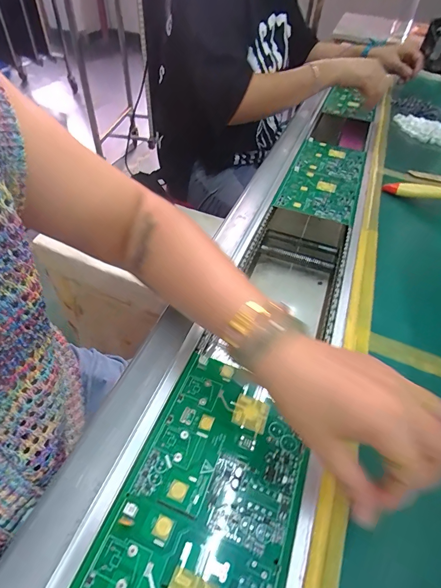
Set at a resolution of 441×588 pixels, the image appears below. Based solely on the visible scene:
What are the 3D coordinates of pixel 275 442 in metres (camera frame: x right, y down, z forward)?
(0.046, 0.123, 0.277)

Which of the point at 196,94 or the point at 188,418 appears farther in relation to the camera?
the point at 196,94

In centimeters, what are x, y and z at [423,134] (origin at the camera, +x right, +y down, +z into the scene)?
(41.2, -32.4, 68.1)

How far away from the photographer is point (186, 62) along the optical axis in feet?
2.544

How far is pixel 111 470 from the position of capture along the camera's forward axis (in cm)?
24.6

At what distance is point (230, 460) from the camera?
0.870 feet

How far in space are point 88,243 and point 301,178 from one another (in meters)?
0.405

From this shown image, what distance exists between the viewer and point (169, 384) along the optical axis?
11.92 inches

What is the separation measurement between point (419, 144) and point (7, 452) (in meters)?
0.833

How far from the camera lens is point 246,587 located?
0.707 ft

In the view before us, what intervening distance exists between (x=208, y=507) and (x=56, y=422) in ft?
0.454

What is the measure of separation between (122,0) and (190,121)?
69.80 inches

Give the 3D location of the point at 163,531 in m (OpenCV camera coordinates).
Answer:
(-0.039, 0.164, 0.232)

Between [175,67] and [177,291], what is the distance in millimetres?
789

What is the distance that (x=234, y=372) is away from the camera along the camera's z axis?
0.318 meters

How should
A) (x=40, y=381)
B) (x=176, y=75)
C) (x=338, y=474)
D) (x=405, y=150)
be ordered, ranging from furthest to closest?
(x=176, y=75), (x=405, y=150), (x=40, y=381), (x=338, y=474)

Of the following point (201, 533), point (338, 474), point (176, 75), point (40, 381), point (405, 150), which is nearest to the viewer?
point (338, 474)

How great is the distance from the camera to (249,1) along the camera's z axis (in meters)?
0.774

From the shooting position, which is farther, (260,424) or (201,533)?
(260,424)

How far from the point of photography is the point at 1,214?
21.2 centimetres

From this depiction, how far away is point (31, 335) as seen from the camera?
0.249 meters

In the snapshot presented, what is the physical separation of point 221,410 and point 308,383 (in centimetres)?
11.5

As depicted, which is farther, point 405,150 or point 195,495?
point 405,150
